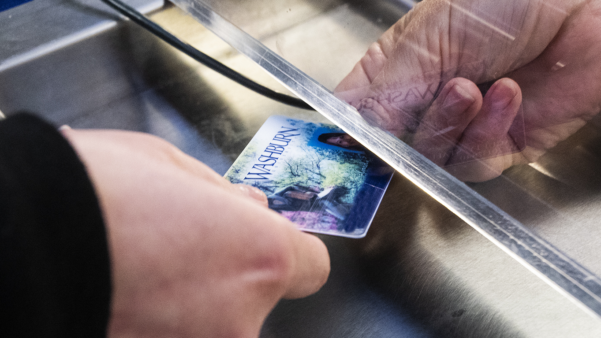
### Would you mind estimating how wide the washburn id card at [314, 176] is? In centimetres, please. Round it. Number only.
8

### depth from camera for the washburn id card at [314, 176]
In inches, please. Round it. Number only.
12

